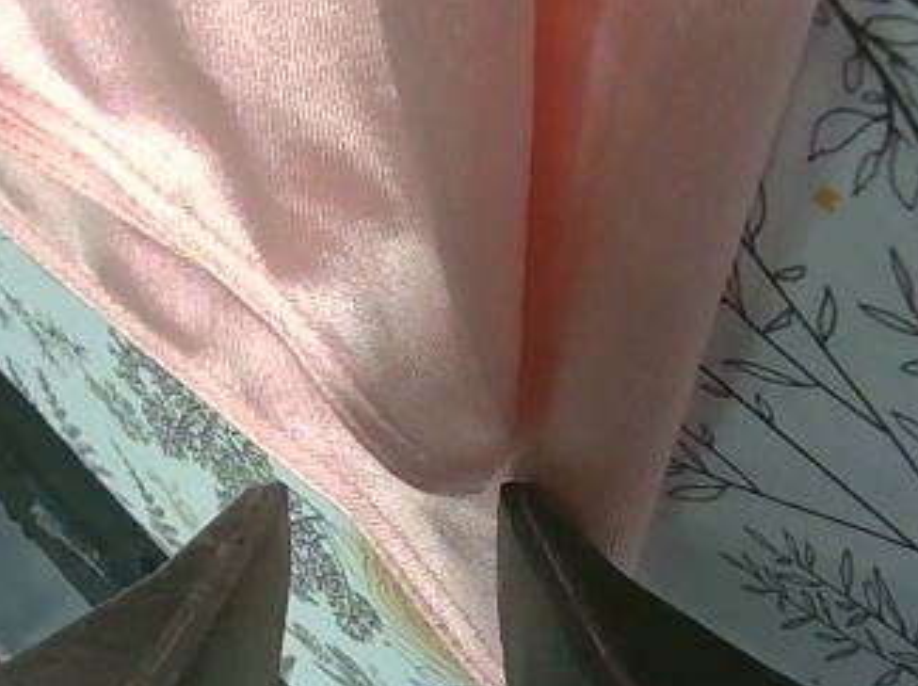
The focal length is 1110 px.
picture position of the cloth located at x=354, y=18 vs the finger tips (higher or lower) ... higher
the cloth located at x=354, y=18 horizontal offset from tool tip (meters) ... 0.004 to the left
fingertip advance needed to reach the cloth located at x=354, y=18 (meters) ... 0.020
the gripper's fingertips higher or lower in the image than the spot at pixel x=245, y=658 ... higher
